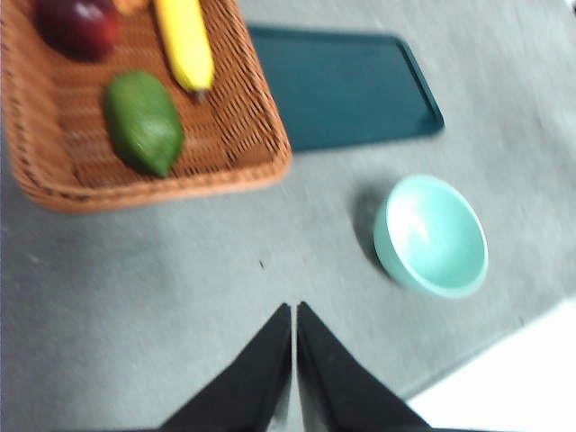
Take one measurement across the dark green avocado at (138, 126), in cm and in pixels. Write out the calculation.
Real span ≈ 5.4 cm
Edges: (109, 136), (177, 114)
Apparent span = √((177 - 109)² + (136 - 114)²) = 71 px
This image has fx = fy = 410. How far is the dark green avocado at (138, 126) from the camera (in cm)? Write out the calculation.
Depth = focal length · real span / apparent span = 410 · 5.4 / 71 = 31.2 cm
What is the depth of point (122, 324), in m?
0.302
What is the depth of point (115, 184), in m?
0.327
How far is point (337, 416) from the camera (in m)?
0.069
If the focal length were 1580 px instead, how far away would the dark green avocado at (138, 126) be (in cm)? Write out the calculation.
Depth = focal length · real span / apparent span = 1580 · 5.4 / 71 = 120.2 cm
